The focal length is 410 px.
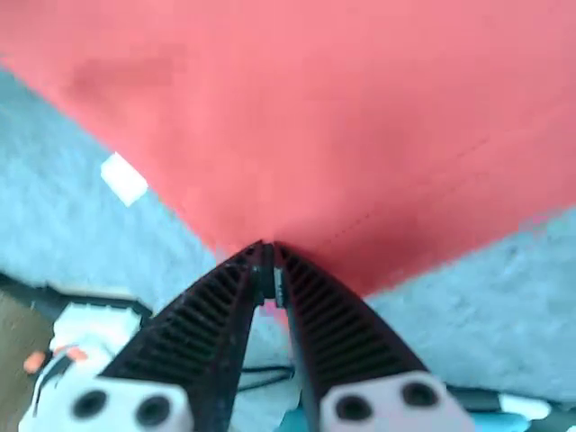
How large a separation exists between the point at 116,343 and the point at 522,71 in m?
0.25

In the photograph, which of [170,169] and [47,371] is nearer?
[170,169]

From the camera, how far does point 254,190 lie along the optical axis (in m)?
0.16

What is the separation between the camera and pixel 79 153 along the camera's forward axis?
0.17 m

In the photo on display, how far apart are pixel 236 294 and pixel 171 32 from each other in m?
0.08

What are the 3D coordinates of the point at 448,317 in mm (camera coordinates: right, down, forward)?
(75, 49, 185)

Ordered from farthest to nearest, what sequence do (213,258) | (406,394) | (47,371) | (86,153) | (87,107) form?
(47,371) → (213,258) → (86,153) → (87,107) → (406,394)

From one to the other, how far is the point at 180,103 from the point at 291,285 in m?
0.07

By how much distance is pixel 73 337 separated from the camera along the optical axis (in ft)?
0.87

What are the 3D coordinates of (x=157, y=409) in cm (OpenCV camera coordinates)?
(-2.3, 3.7, 7.6)

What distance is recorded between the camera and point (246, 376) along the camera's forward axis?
276mm

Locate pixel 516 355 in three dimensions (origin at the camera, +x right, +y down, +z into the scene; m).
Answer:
(0.109, 0.068, 0.192)

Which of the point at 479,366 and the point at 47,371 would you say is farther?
the point at 47,371

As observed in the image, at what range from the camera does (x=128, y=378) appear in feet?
0.27

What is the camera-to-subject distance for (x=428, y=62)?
11.2 centimetres

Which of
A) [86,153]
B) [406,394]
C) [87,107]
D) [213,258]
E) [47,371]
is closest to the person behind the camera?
[406,394]

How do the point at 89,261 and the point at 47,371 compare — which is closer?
the point at 89,261

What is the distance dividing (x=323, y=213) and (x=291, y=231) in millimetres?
17

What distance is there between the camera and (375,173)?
0.456ft

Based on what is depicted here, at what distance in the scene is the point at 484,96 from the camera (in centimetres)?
11.4

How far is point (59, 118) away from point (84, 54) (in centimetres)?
3.7

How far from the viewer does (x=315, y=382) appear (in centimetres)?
8.2
